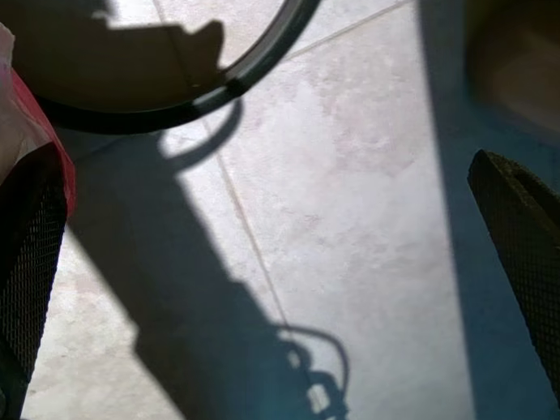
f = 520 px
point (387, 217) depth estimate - 17.9in
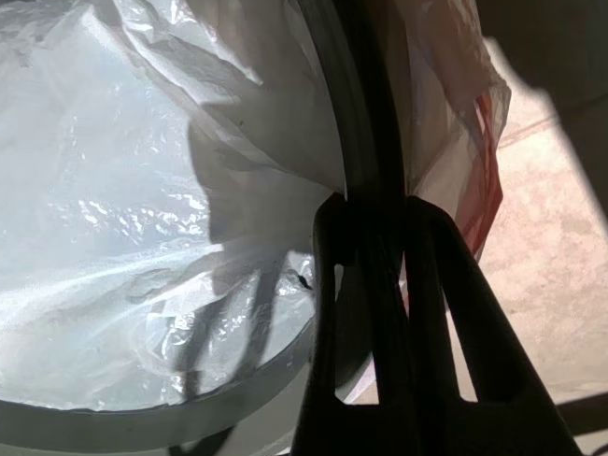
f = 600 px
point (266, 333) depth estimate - 7.1in
